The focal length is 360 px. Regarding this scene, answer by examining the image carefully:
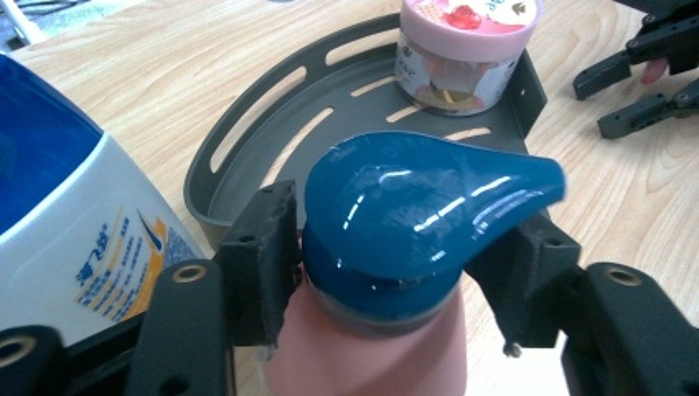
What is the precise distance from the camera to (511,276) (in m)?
0.08

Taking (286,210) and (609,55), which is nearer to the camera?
(286,210)

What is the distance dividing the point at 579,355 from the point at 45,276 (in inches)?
4.21

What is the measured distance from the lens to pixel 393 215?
0.07 m

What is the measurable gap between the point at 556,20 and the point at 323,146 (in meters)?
0.29

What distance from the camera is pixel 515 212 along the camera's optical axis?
0.07 m

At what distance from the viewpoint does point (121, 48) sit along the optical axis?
0.33 m

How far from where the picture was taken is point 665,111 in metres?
0.24

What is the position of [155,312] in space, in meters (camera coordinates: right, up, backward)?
(-0.032, -0.019, -0.058)

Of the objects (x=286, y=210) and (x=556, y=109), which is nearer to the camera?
(x=286, y=210)

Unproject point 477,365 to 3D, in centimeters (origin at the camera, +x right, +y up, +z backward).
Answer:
(6.6, -8.6, -18.4)

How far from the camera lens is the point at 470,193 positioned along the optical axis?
7.2 cm

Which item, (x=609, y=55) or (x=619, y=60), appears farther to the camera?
(x=609, y=55)

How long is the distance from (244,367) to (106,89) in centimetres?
25.9

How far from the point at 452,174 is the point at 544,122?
0.26 meters

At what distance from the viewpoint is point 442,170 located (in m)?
0.07

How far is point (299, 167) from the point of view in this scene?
253mm

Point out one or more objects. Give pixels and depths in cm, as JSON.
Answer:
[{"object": "pink pump bottle", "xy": [371, 347], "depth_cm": 8.7}, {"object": "blue cap", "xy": [411, 221], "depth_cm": 7.0}]
